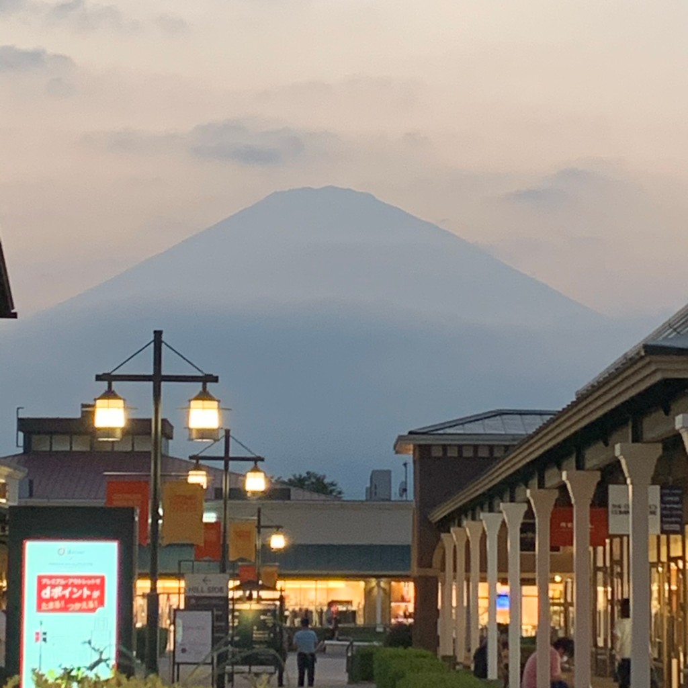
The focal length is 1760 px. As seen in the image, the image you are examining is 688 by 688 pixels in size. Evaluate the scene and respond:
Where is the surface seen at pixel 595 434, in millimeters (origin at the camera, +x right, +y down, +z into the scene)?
(3030, 1088, 21250)

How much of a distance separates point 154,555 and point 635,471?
8631 mm

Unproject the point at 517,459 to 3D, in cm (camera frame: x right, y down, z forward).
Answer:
(253, 170, 2584)

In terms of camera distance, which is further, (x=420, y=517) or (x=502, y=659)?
(x=420, y=517)

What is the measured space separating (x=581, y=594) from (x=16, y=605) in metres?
7.96

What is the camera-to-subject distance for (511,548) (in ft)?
99.6

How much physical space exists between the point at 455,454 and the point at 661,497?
38.3 meters

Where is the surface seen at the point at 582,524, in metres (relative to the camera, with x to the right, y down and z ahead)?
(3.11, 2.35, 22.95)

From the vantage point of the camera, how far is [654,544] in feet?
113

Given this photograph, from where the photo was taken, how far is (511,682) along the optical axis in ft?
101

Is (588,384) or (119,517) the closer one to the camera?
(119,517)

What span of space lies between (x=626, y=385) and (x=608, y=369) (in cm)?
2824

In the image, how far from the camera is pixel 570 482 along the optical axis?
75.1 ft

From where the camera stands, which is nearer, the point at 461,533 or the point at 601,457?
the point at 601,457

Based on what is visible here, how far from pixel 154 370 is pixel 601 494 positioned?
9631 millimetres

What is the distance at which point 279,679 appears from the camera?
4038 cm

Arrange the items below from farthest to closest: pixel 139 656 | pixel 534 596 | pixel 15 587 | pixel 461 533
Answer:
1. pixel 534 596
2. pixel 461 533
3. pixel 139 656
4. pixel 15 587

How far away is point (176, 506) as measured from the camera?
35094 millimetres

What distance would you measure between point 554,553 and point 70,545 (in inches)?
1069

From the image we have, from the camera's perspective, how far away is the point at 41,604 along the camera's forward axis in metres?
19.0

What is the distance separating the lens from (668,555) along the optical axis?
3241cm

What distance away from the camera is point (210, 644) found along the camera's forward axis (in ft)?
104

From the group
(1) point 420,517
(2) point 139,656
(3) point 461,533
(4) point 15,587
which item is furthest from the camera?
(1) point 420,517
